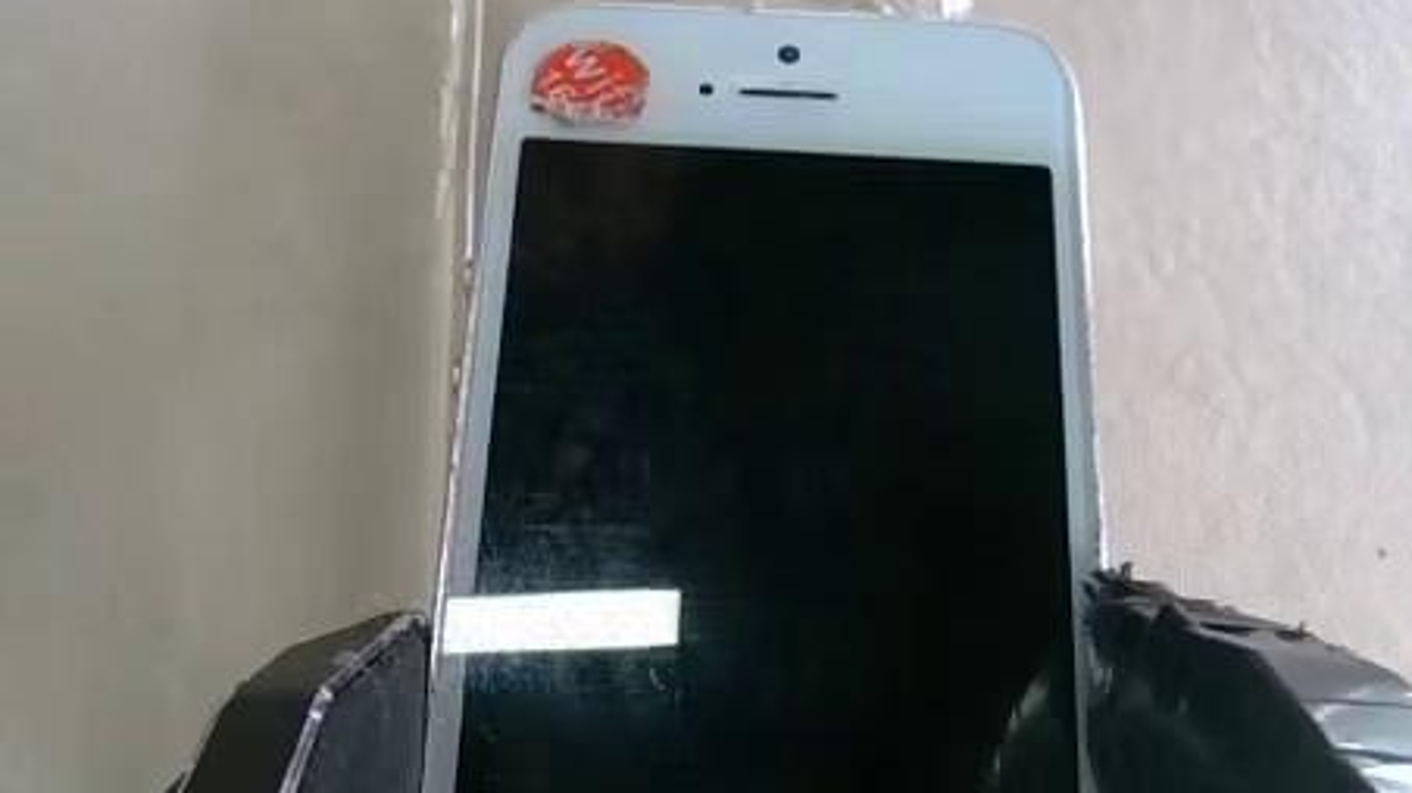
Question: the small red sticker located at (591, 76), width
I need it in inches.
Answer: approximately 0.4 in

